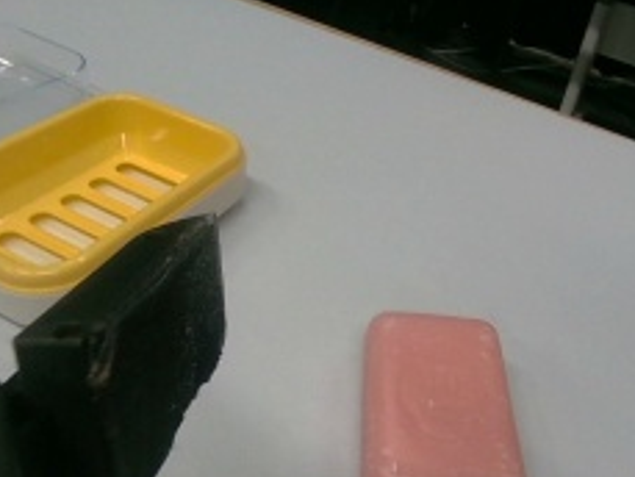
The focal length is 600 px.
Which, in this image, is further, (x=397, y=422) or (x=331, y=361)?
(x=331, y=361)

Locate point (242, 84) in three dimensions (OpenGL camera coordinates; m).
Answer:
(-0.051, 0.109, -0.436)

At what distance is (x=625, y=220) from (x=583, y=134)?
0.340 ft

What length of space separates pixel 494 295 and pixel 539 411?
2.60 inches

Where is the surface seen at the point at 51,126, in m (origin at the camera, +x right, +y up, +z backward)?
(-0.128, 0.055, -0.313)

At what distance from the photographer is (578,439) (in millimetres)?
230

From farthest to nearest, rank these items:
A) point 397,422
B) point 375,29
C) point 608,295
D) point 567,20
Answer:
point 375,29 → point 567,20 → point 608,295 → point 397,422

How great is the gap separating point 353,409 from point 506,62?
6.865 ft

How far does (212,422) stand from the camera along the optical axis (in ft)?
0.760

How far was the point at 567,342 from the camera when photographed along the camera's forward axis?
0.268 m

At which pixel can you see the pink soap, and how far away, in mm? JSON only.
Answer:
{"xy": [442, 439], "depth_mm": 194}

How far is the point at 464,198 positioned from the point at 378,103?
11.8cm

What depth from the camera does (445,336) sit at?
8.95 inches

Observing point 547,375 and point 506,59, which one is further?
point 506,59

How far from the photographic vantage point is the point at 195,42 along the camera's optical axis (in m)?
0.484

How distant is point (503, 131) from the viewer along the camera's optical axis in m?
0.415

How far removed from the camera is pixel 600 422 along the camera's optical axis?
0.775 ft

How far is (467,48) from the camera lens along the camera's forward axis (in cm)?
209.8
